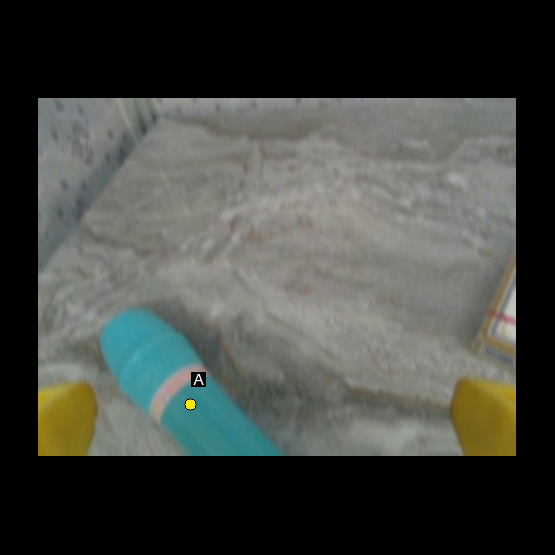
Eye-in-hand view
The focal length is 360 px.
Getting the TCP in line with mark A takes 1.6 inches to the left and 2.6 inches down.
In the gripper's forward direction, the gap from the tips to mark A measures 2.4 inches.
